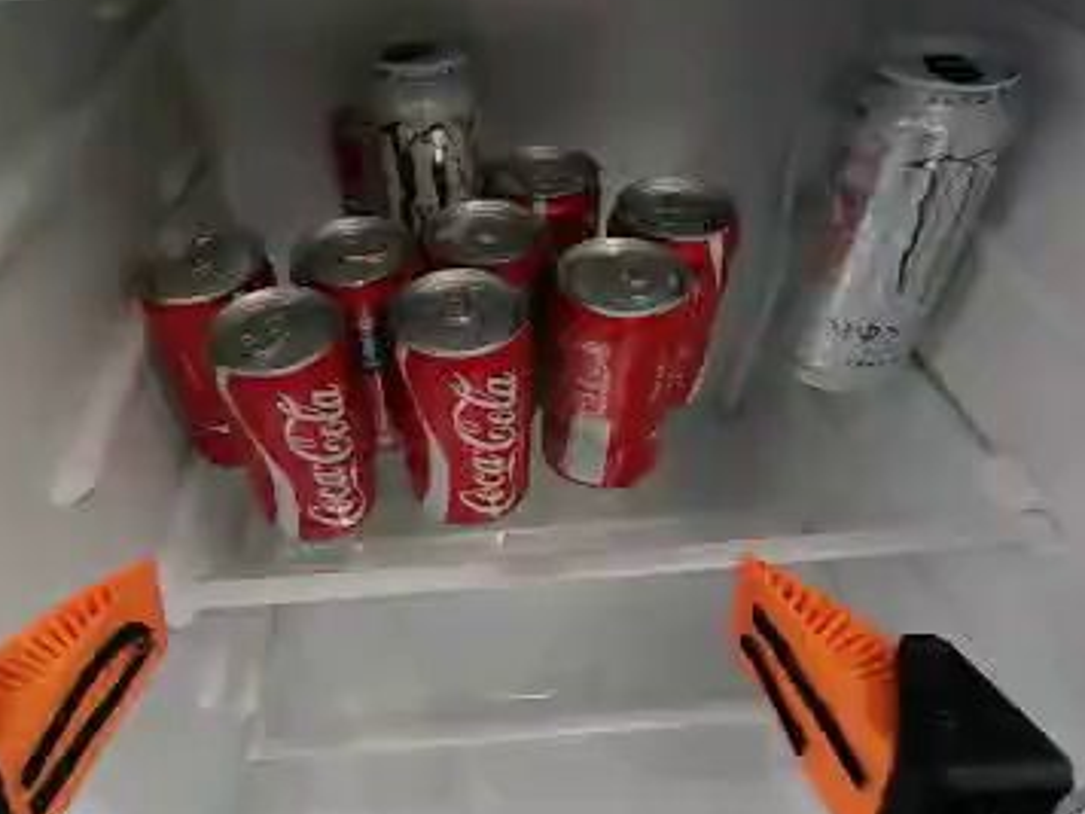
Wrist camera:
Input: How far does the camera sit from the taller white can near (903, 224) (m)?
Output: 0.304 meters
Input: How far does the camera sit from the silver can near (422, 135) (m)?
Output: 0.351 meters
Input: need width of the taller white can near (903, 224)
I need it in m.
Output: 0.059 meters
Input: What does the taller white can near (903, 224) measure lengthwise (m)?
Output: 0.157 meters
